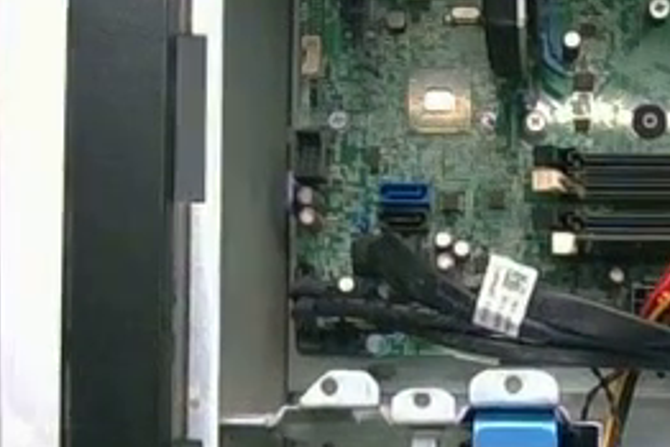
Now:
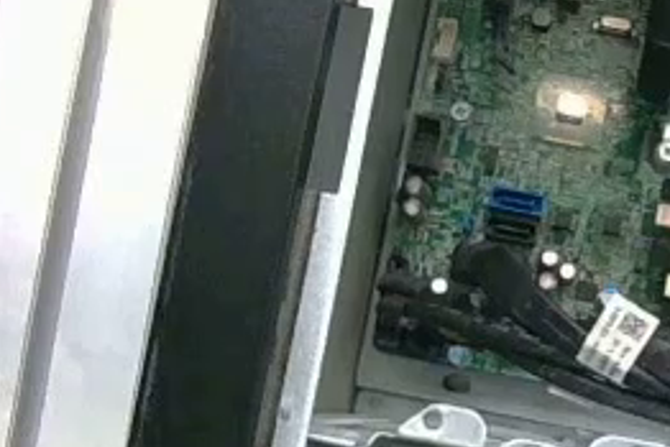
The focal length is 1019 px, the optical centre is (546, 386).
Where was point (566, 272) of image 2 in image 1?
[461, 249]
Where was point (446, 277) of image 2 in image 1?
[351, 274]
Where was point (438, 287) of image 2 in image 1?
[345, 285]
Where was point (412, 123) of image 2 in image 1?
[295, 139]
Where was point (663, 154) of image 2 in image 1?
[531, 125]
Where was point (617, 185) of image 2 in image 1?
[494, 161]
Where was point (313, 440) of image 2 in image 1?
[226, 424]
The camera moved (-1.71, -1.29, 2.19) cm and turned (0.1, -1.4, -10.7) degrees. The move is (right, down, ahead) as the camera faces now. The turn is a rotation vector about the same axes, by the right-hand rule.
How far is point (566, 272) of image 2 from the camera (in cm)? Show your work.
In image 1: (461, 249)
Lens distortion: small
Corrected for the turn = (461, 249) rotated by (-0.1, 1.4, 10.7) degrees = (513, 240)
Disparity in x = 513 - 566 = -53 px
Pixels from centre = 513 - 546 = -33 px
Depth = (focal length × move right - pixels from centre × move ahead) / disparity = (1019 × (-1.71) - (-33) × 2.19) / (-53) = (-1742.49 - (-72.27)) / (-53) = -1670.22 / (-53) = 31.5 cm
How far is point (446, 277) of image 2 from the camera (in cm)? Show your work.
In image 1: (351, 274)
Lens distortion: small
Corrected for the turn = (351, 274) rotated by (-0.1, 1.4, 10.7) degrees = (400, 244)
Disparity in x = 400 - 446 = -46 px
Pixels from centre = 400 - 546 = -146 px
Depth = (focal length × move right - pixels from centre × move ahead) / disparity = (1019 × (-1.71) - (-146) × 2.19) / (-46) = (-1742.49 - (-319.74)) / (-46) = -1422.75 / (-46) = 30.9 cm
